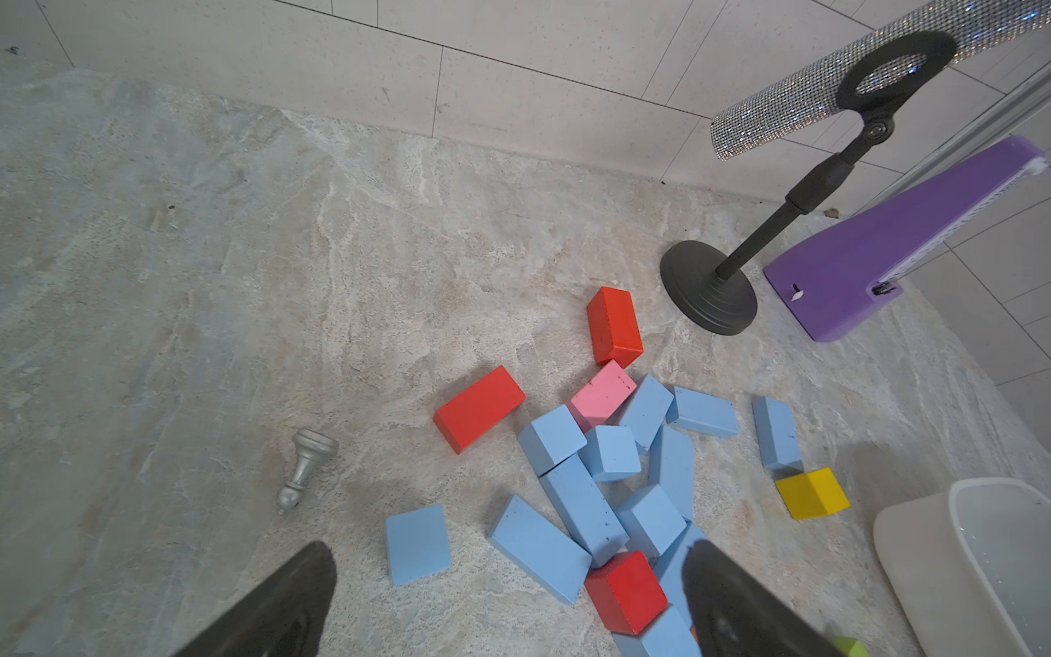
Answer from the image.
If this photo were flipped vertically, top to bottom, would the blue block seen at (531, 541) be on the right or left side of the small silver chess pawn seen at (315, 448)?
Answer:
right
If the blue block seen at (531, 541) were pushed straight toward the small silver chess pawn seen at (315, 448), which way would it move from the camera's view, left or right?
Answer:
left
